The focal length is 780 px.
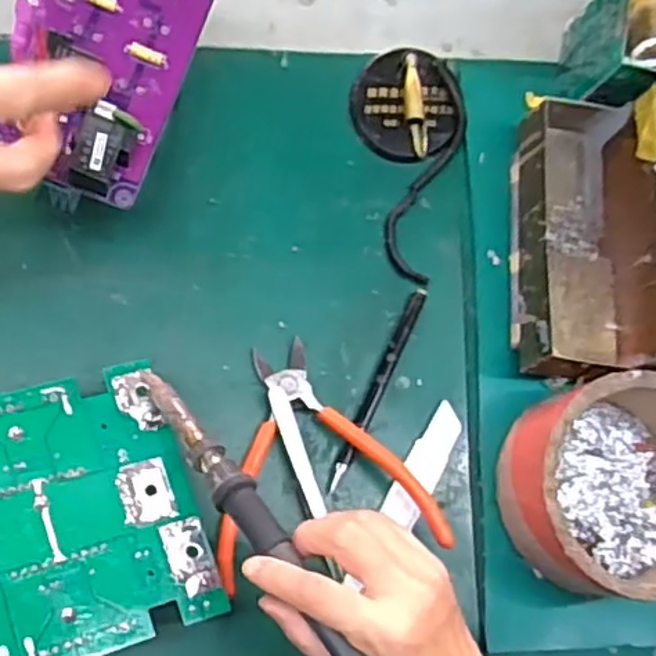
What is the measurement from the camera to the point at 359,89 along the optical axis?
51.8 centimetres

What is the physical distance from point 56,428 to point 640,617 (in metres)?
0.361

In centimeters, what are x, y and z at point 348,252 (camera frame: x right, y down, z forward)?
(0.9, -4.4, 49.6)

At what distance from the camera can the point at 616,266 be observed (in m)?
0.504

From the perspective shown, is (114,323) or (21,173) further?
(114,323)

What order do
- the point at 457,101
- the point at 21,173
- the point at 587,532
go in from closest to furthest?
1. the point at 21,173
2. the point at 587,532
3. the point at 457,101

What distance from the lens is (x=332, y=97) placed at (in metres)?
0.516

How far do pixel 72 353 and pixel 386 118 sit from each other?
242 millimetres

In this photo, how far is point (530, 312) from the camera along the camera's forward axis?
48.4 cm

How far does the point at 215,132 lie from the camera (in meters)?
0.491

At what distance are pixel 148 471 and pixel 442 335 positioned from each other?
0.669 feet

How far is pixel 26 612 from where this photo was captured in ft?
1.100

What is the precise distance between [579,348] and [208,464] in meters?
0.232

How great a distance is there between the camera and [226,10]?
1.707 ft

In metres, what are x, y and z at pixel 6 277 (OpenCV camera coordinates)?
(-0.187, -0.030, 0.435)

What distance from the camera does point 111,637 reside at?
350 millimetres

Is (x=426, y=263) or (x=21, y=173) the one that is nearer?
(x=21, y=173)

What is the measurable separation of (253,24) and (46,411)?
0.285m

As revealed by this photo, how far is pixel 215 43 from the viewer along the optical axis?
513 mm

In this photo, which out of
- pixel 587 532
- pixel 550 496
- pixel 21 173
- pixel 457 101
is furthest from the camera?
pixel 457 101

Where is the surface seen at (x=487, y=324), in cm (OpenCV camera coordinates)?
(9.4, 0.1, 50.5)

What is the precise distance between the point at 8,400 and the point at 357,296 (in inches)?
8.64

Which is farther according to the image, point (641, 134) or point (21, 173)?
point (641, 134)
